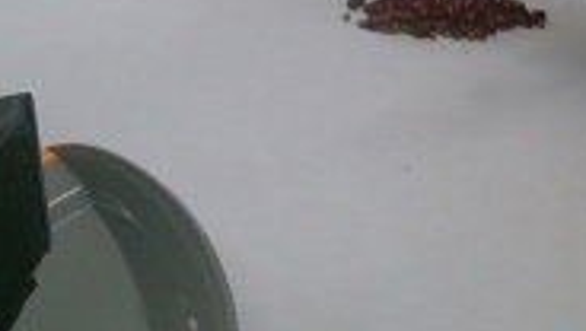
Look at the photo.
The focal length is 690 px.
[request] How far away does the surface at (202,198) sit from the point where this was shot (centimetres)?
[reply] 26.7
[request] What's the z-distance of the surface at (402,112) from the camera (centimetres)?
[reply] 32.6
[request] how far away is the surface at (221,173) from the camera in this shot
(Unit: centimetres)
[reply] 27.9
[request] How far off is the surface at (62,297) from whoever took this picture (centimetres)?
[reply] 22.4
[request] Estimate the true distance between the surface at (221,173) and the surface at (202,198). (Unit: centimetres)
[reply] 1.7
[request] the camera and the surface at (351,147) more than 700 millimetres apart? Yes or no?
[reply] No.
